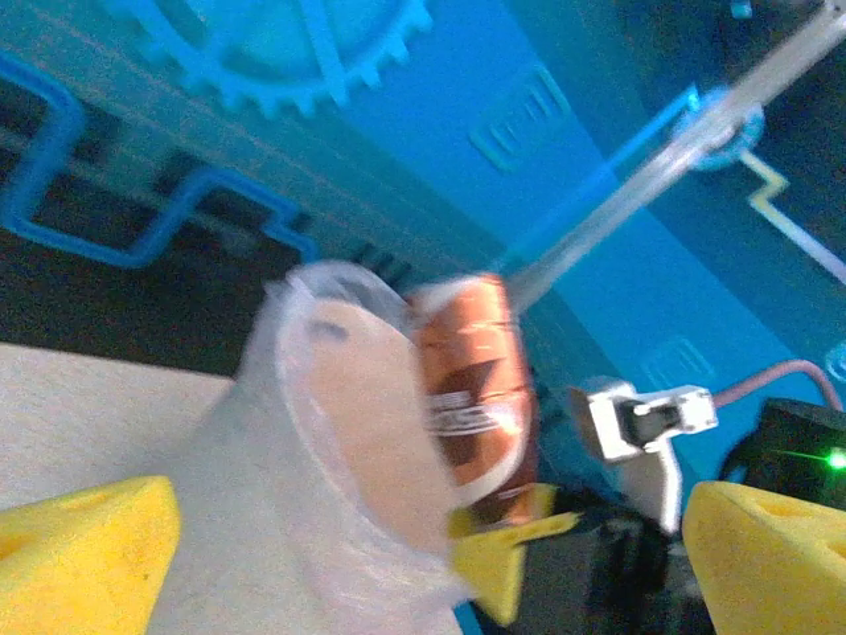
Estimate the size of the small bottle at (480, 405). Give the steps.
Actual span ≈ 12.5 cm
Opposite edges: (460, 279), (501, 526)
Span in the image = √((501 − 460)² + (526 − 279)²) = 250 px
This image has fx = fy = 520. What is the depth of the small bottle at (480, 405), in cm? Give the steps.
Distance from the camera = focal length × actual span / span in the image = 520 × 12.5 / 250 = 26.0 cm
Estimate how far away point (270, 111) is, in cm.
48.5
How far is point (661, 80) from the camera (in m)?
0.68
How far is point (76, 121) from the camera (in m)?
0.42
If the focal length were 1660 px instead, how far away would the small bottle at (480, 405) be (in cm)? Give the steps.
Distance from the camera = focal length × actual span / span in the image = 1660 × 12.5 / 250 = 83.0 cm
